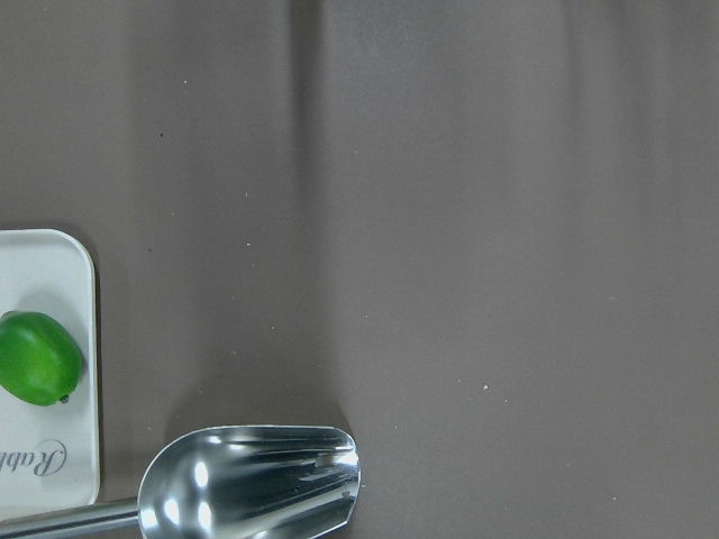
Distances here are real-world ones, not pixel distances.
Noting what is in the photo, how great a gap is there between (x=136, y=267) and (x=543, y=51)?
0.34 meters

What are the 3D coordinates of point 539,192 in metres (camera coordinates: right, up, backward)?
(0.130, 0.055, -0.377)

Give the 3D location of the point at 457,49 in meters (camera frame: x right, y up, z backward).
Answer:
(0.071, 0.160, -0.381)

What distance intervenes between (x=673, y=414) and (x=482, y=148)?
235 millimetres

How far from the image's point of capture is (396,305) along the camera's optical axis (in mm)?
381

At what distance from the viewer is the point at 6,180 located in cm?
39.6

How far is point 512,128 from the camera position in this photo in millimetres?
378

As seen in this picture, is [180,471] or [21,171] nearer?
[180,471]

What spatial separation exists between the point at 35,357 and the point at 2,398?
7.9cm

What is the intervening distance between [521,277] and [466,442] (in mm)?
127

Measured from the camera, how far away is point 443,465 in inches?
14.92

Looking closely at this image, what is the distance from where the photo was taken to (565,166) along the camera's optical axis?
14.81 inches

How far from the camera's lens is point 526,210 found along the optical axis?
0.38 m

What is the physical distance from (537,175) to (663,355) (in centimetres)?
15.7

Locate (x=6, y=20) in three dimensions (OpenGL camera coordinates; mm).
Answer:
(-273, 190, -397)

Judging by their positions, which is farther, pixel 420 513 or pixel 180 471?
pixel 420 513

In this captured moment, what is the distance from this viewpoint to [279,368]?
0.39 m

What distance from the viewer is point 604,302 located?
374 mm

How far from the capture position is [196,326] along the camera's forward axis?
38.8 centimetres

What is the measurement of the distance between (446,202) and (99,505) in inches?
12.73
